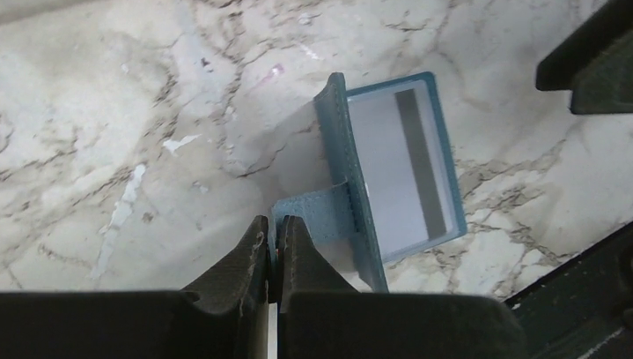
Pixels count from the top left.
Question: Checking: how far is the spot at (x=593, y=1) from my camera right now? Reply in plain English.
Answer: Its depth is about 281 millimeters.

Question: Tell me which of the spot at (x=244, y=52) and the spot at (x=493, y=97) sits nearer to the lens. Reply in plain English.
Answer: the spot at (x=244, y=52)

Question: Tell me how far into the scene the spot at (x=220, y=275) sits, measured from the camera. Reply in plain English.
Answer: Somewhere near 86 millimeters.

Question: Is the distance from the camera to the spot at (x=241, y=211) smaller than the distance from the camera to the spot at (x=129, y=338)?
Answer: No.

